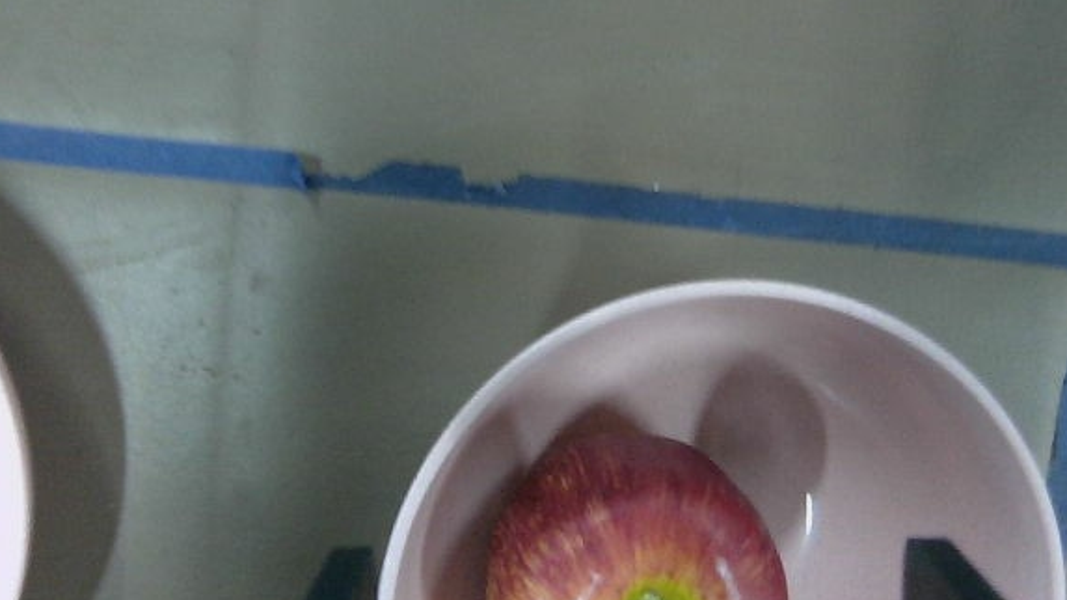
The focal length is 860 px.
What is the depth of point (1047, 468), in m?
0.26
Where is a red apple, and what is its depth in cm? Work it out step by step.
Location: (637, 586)
Endpoints: (488, 566), (781, 566)
Size in pixels = 781 − 488 = 293 px
True size ≈ 6.6 cm
Distance from the camera = focal length × true size ÷ size in pixels = 860 × 6.6 ÷ 293 = 19.4 cm
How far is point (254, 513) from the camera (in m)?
0.24
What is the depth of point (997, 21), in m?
0.25
